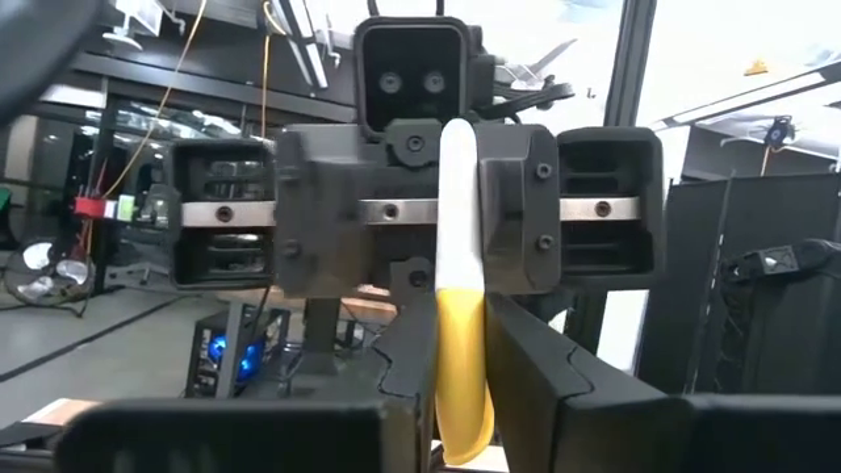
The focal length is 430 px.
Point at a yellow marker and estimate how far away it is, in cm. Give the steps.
Pixel: (463, 394)
Endpoints: (436, 293), (484, 290)
Span in the image = √((484 − 436)² + (293 − 290)²) = 48 px
Real span ≈ 1.1 cm
Depth = focal length × real span ÷ span in the image = 430 × 1.1 ÷ 48 = 9.9 cm
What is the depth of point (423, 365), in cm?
6.8
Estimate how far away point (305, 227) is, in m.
0.149
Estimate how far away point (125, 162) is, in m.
4.177
